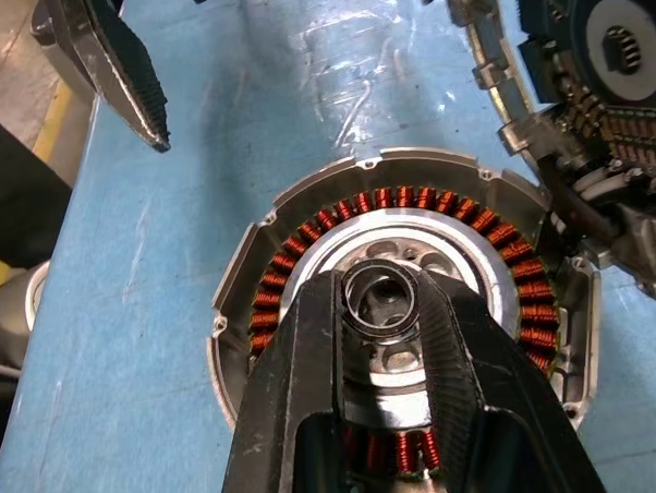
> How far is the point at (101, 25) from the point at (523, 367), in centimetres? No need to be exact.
12 centimetres
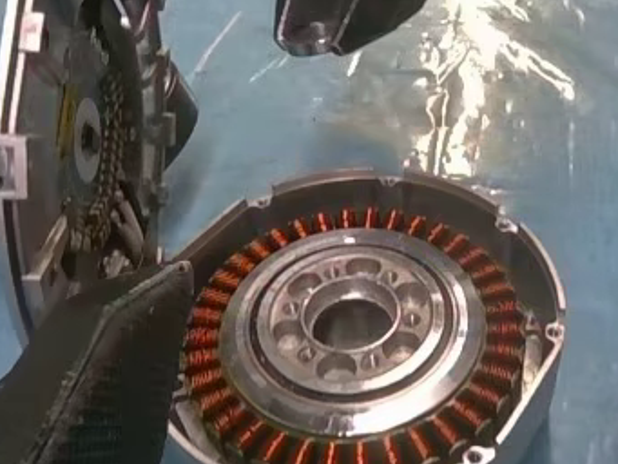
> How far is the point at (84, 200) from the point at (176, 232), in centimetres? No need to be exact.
10 centimetres
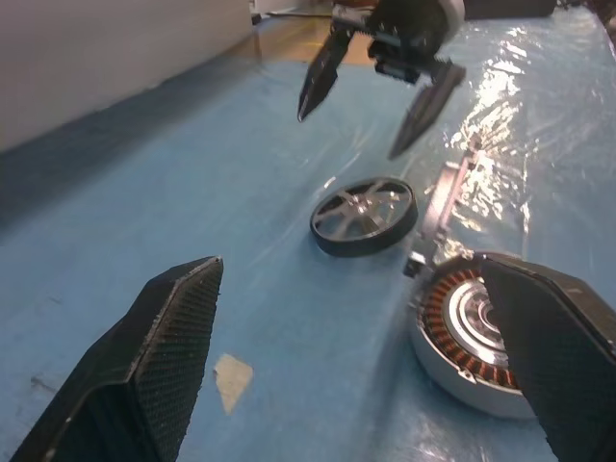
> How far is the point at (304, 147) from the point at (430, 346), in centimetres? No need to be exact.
29 centimetres
